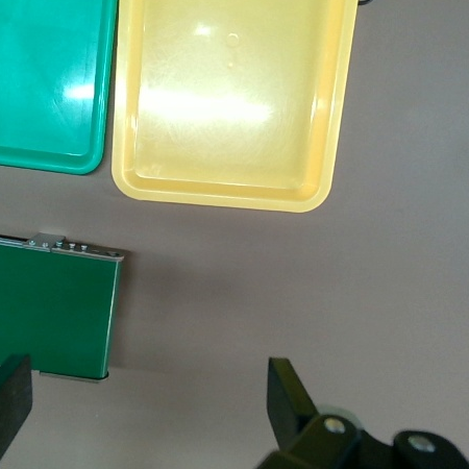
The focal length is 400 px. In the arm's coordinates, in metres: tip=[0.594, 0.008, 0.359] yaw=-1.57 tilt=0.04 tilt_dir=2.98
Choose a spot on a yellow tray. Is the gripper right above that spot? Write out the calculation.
Yellow tray: at (233, 54)
Going straight down, the gripper lands at: (170, 224)
Gap right in the picture ~ 0.080 m
Gap up in the picture ~ 0.206 m
Picture right, in the arm's axes = (cos(yaw), sin(yaw)) = (cos(-1.57), sin(-1.57)) = (0.001, -1.000)
Picture up, in the arm's axes = (-sin(yaw), cos(yaw)) = (1.000, 0.001)
Move = gap right * picture right + gap up * picture up = 0.080 * (0.001, -1.000) + 0.206 * (1.000, 0.001) = (0.206, -0.080) m
Goal = tip + move = (0.594, 0.008) + (0.206, -0.080) = (0.800, -0.072) m
Length of the move = sqrt(0.206**2 + (-0.080)**2) = 0.221 m
Lined up (within 0.02 m)? 0.221 >= 0.02, so no
